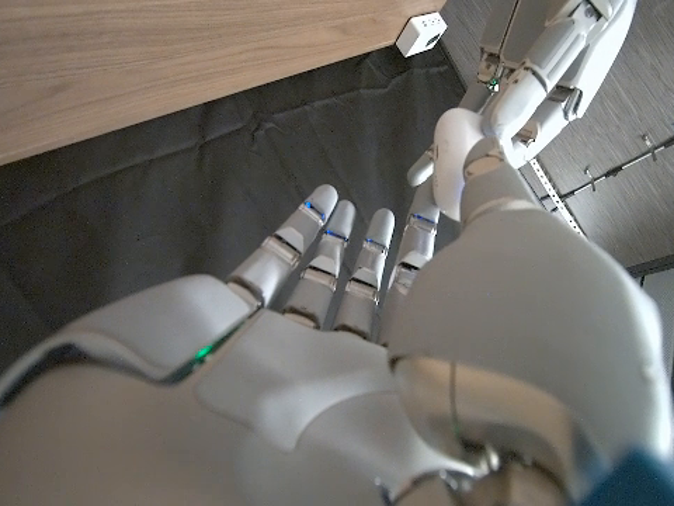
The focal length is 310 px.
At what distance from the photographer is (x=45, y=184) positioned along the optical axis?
443mm

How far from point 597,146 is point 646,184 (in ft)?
0.986

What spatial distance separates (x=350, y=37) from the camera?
678mm

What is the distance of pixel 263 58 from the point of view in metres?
0.560

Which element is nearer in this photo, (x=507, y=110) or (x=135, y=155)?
(x=507, y=110)

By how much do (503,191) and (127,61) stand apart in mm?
488

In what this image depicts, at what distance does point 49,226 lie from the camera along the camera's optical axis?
1.418 feet

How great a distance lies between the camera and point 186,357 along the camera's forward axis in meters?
0.065

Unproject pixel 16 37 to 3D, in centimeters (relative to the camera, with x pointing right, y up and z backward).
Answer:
(-29.1, 18.2, -33.4)

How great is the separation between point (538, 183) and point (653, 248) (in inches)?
26.87

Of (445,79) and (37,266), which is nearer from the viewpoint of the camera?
(37,266)

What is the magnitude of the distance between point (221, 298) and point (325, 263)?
62mm

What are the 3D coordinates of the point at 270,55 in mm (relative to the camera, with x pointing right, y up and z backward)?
(-110, 312, -565)

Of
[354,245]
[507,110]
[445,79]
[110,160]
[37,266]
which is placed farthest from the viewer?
[445,79]

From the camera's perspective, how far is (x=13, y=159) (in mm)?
432

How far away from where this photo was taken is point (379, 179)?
2.362ft

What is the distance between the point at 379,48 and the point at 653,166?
5.112 feet

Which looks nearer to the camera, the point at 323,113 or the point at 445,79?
the point at 323,113

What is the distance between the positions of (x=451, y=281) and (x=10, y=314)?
0.512 meters

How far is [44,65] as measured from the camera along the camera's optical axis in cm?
36.7

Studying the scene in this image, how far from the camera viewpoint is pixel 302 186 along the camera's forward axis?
615 millimetres

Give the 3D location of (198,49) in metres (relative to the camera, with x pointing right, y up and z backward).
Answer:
(-0.186, 0.258, -0.468)

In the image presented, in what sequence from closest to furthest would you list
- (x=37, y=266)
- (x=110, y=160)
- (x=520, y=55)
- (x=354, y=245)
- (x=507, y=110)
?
(x=507, y=110)
(x=520, y=55)
(x=37, y=266)
(x=110, y=160)
(x=354, y=245)
